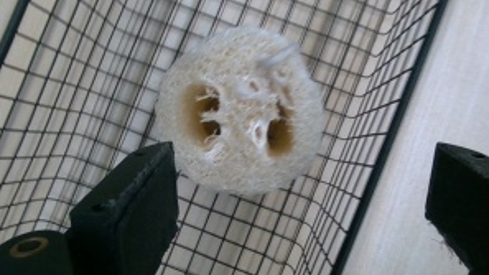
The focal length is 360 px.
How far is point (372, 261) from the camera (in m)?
0.208
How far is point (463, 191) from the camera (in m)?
0.084
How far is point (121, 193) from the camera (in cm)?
6.9
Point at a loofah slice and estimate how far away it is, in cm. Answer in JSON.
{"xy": [241, 114], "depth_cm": 12.7}
